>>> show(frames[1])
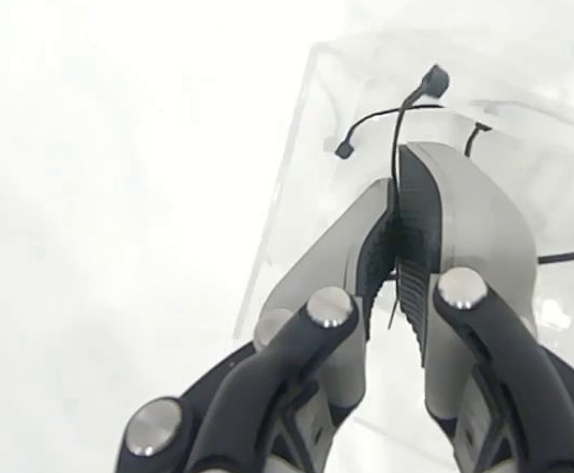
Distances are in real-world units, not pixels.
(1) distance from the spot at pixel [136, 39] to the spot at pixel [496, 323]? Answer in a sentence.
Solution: The Euclidean distance from the spot at pixel [136, 39] to the spot at pixel [496, 323] measures 5.6 in.
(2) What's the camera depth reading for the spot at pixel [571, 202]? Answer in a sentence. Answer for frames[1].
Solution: The spot at pixel [571, 202] is at a depth of 4.9 in.
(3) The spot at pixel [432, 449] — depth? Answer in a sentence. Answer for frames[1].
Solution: The spot at pixel [432, 449] is at a depth of 7.7 in.
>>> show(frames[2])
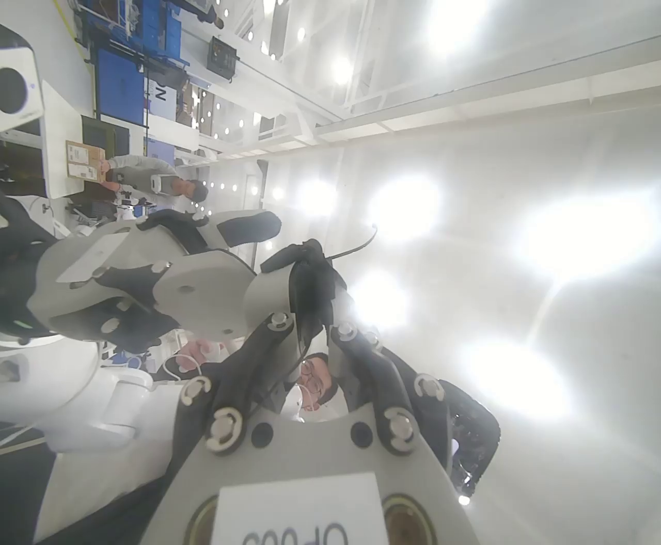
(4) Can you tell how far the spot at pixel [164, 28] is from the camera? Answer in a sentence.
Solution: Looking through the camera, the spot at pixel [164, 28] is about 156.2 in away.
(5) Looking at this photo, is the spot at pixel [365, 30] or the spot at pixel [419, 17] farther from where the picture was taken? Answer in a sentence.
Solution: Looking at the spot at pixel [365, 30] and the spot at pixel [419, 17], the one further back is the spot at pixel [365, 30].
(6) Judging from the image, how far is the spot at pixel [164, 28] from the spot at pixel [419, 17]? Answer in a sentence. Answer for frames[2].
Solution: The distance from the spot at pixel [164, 28] to the spot at pixel [419, 17] is 167.4 in.
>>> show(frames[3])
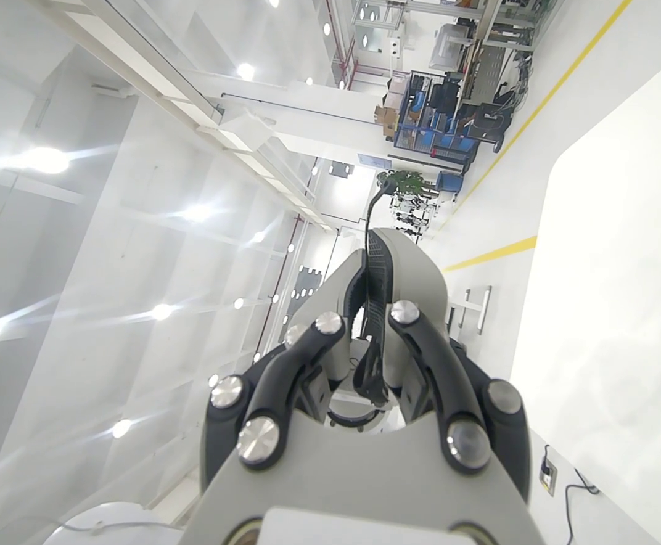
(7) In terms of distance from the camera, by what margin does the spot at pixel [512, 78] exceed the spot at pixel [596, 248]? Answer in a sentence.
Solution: Along the optical axis, the spot at pixel [512, 78] lies beyond the spot at pixel [596, 248] by 107.6 in.
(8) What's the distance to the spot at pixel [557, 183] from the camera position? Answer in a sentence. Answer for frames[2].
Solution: The distance from the camera to the spot at pixel [557, 183] comes out to 112.8 in.
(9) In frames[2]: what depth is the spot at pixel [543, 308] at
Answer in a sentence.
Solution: The spot at pixel [543, 308] has a depth from the camera of 119.3 in.
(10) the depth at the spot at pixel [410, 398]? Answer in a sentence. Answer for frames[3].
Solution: The camera sees the spot at pixel [410, 398] at a depth of 3.4 in.
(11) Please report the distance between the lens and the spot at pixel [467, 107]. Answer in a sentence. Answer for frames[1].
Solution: The z-distance from the camera to the spot at pixel [467, 107] is 4.9 in.
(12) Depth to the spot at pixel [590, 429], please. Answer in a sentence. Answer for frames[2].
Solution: The spot at pixel [590, 429] has a depth from the camera of 109.4 in.
